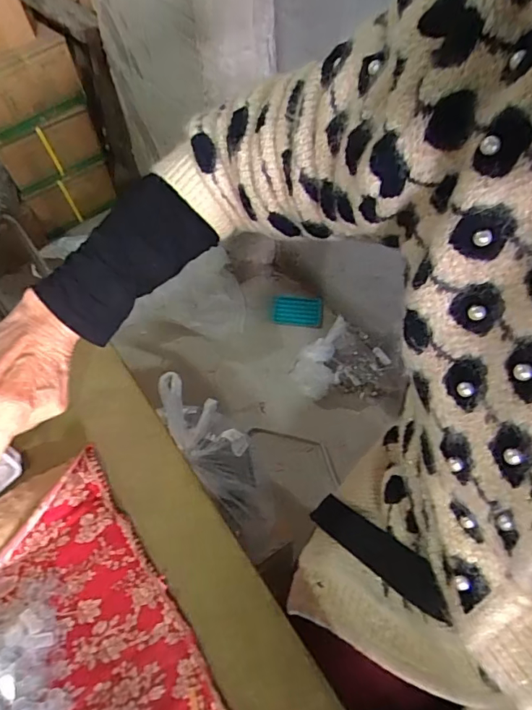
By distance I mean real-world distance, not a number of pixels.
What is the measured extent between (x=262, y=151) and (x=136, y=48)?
109.6 centimetres

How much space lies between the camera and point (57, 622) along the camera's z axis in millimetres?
338

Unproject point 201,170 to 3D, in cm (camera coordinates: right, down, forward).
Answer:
(-5.1, -14.4, 39.0)

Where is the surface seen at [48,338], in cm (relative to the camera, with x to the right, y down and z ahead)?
(-17.2, -1.3, 39.5)

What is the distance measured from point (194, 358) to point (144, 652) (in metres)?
1.04

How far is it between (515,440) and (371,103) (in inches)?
7.42

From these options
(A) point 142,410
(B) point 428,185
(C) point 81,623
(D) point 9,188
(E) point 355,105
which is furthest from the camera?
(D) point 9,188

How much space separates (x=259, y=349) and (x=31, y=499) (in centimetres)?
102.3

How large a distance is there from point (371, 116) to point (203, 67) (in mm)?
888

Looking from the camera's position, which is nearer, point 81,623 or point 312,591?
point 81,623

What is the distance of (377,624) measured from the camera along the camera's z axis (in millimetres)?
407

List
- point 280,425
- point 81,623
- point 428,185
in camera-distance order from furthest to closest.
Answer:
point 280,425 → point 81,623 → point 428,185

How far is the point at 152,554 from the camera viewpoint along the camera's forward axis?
14.73 inches

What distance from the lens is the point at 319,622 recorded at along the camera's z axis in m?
0.43

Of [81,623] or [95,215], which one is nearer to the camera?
[81,623]

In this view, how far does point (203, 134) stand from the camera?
38.8 centimetres

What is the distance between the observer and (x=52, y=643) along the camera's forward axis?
12.98 inches

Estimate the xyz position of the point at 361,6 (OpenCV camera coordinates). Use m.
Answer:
(0.169, -0.620, 0.889)

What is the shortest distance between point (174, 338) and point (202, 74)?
0.66 metres

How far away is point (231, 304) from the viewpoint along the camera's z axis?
1319 millimetres

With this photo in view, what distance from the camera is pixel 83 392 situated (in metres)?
0.45

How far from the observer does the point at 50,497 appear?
378 millimetres

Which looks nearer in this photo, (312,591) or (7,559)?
(7,559)
